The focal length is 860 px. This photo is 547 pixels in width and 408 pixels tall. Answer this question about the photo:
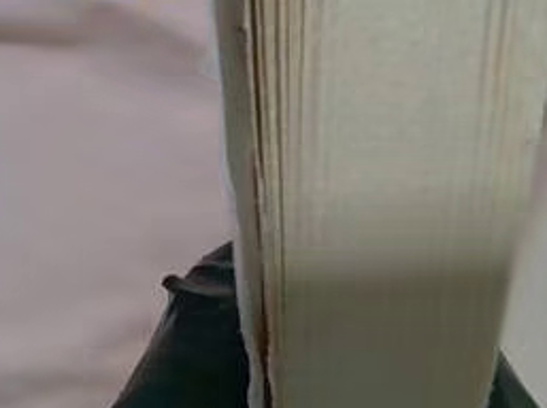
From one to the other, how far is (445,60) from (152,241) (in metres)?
0.332

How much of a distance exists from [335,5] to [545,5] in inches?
0.54

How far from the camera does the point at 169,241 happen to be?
0.384 meters

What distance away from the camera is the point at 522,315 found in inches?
15.95

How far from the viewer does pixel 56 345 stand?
1.217 feet

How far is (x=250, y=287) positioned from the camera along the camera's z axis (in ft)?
0.216

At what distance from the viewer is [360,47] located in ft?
0.187

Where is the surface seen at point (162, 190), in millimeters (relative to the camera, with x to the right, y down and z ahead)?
(-49, -7, 384)

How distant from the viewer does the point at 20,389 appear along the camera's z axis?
36.8cm

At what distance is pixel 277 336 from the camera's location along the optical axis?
0.203ft

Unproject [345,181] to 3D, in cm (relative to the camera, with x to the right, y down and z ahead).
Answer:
(0.5, -0.2, 6.0)

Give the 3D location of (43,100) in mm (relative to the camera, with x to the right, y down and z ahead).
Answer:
(-102, -46, 380)

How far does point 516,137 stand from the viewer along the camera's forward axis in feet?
0.195

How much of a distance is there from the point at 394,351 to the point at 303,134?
17 mm

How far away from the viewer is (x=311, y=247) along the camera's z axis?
2.39 inches
